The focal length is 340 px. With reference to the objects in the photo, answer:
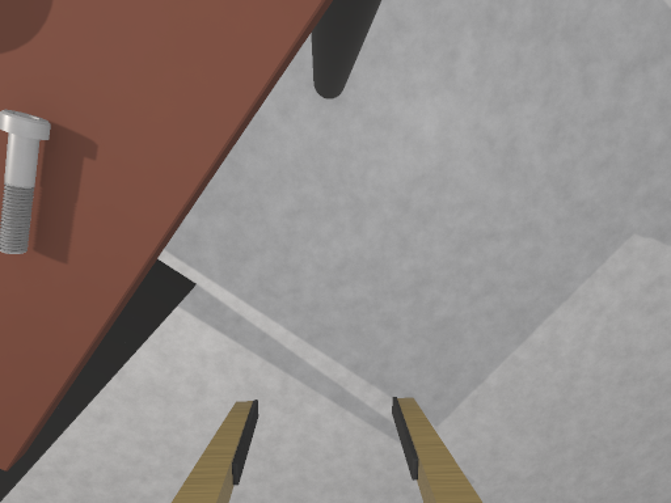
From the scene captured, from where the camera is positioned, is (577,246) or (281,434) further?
(281,434)

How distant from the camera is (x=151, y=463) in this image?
1309mm

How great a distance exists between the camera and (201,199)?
40.79 inches

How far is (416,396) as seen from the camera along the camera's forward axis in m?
1.285

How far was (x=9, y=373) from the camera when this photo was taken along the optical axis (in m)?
0.363

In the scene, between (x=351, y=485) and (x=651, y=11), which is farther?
(x=351, y=485)

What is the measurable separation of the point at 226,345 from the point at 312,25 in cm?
108.9

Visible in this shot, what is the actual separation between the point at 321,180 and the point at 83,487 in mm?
1513

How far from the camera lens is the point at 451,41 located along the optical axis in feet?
3.112

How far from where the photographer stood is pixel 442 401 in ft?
4.258

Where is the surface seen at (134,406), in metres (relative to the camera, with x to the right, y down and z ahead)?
(-0.733, 0.566, 1.233)

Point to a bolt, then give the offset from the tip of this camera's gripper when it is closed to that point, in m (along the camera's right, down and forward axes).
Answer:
(20, 177), offset (-0.262, -0.115, 0.171)

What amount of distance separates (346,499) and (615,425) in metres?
1.140

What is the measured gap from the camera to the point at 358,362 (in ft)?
4.032

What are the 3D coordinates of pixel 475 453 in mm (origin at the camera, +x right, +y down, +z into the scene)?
(569, 826, 1381)

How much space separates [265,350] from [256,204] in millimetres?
515

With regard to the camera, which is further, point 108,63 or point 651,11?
point 651,11

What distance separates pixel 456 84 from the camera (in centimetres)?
98.1
